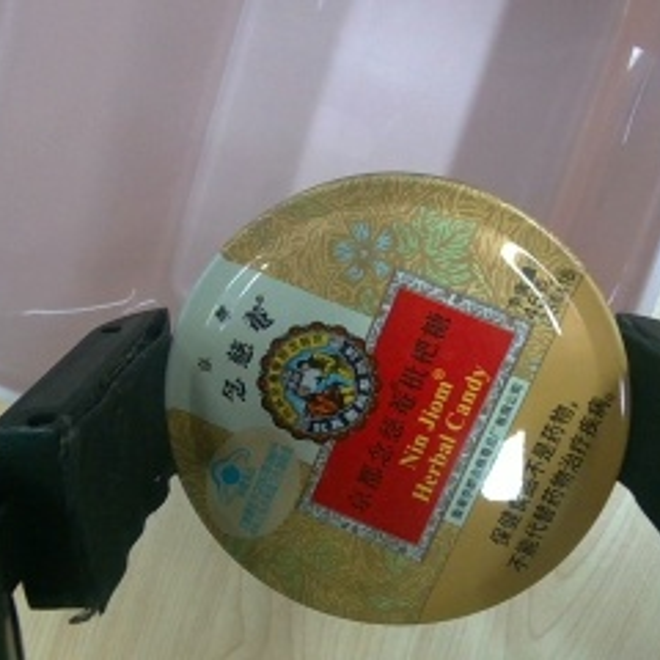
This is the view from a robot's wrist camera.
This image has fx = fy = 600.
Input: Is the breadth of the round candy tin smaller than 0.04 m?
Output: No.
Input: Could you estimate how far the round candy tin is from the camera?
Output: 0.085 m.
